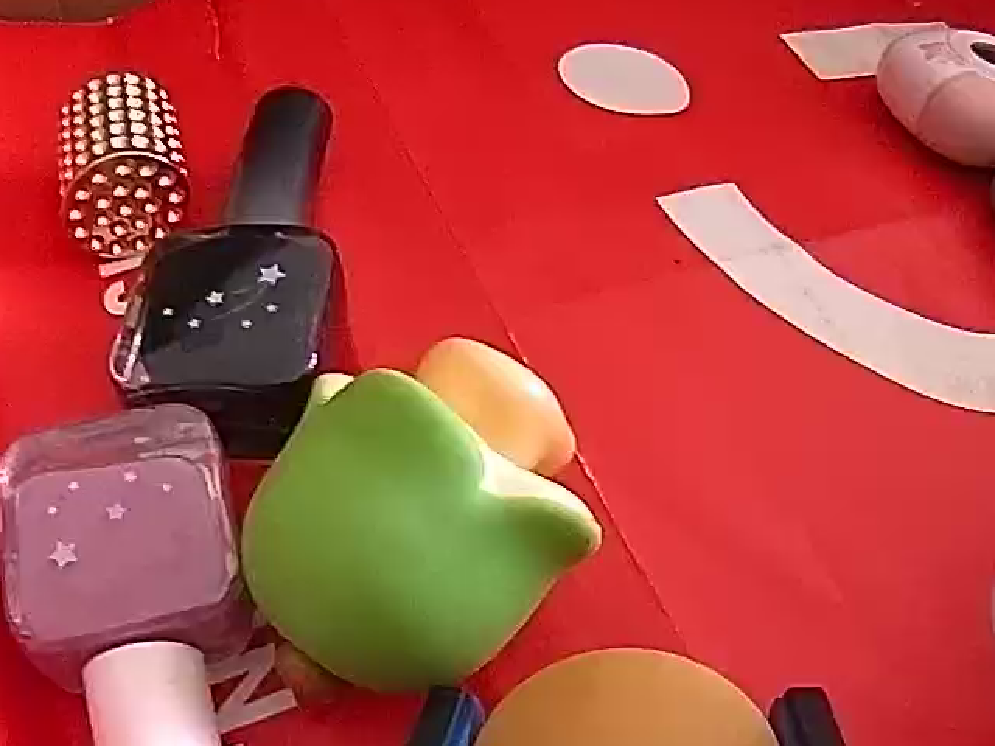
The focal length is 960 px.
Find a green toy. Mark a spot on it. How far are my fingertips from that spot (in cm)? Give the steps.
Where the fingertips would meet: pixel (617, 722), depth ≈ 13.1 cm
Green toy: pixel (398, 550), depth ≈ 10.7 cm
Forward = object depth - fingertip depth = 10.7 - 13.1 = -2.4 cm
Right of the fingertips ≈ -2.5 cm
Down from the fingertips ≈ -2.6 cm
Straight-line distance = sqrt(forward^2 + right^2 + down^2) = sqrt((-2.4)^2 + (-2.5)^2 + (-2.6)^2) = 4.3 cm
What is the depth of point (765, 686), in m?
0.14
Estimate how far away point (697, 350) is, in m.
0.17
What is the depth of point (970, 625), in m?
0.15
